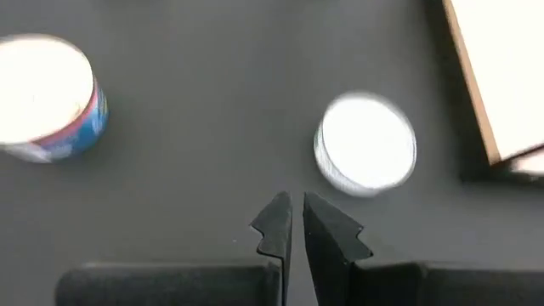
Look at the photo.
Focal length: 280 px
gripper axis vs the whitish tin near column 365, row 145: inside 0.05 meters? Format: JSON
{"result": false}

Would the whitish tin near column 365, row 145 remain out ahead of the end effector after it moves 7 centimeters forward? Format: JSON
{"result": true}

